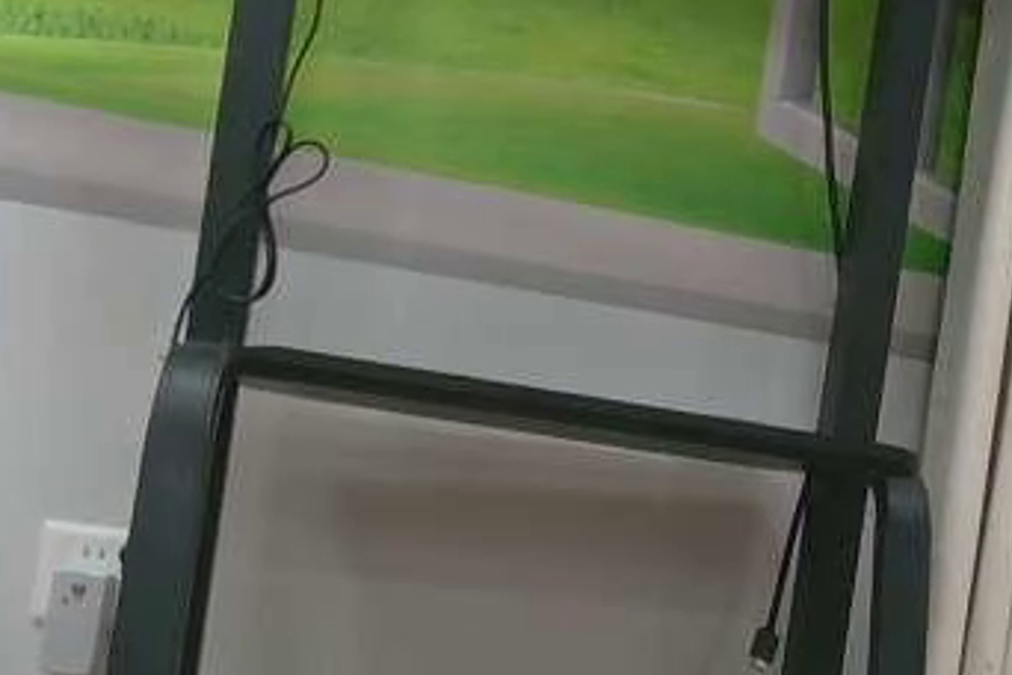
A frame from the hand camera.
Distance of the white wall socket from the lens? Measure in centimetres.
97.0
